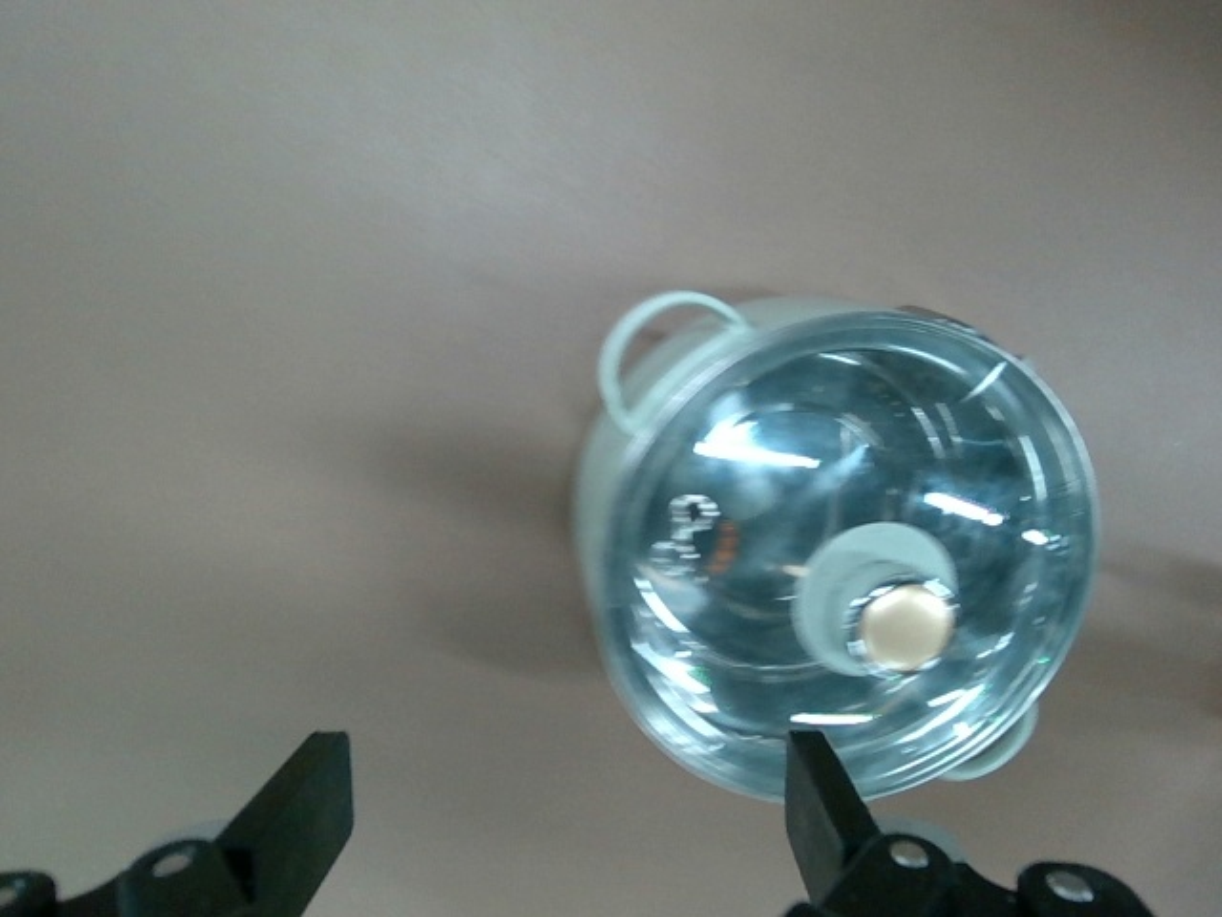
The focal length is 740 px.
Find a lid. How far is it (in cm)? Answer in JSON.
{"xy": [850, 543], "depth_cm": 30.5}
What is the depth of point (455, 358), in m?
0.438
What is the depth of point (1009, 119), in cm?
44.2
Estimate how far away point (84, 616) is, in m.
0.448
